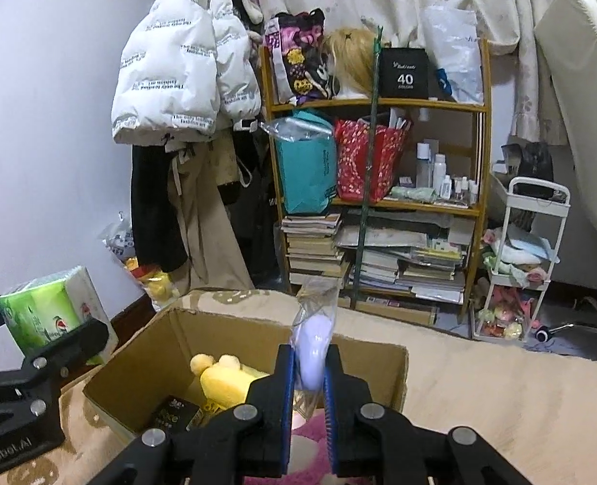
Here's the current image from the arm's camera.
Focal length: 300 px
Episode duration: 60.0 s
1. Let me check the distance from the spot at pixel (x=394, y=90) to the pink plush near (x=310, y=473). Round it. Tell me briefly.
91 cm or so.
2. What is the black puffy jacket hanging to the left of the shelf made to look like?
The puffy jacket is white, not black.
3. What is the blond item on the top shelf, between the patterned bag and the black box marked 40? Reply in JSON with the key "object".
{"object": "wig"}
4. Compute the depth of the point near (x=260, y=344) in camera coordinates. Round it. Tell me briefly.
Depth: 27 cm.
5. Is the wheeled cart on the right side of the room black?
No, the cart is white.
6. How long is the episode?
60.0 s
